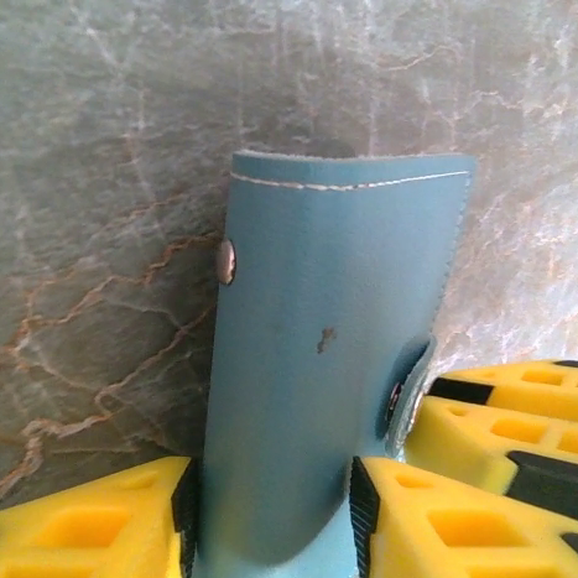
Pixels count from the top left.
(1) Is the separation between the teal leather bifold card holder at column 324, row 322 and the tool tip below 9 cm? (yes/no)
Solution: yes
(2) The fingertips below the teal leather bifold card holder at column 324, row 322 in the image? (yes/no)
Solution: yes
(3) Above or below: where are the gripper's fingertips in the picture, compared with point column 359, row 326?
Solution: below
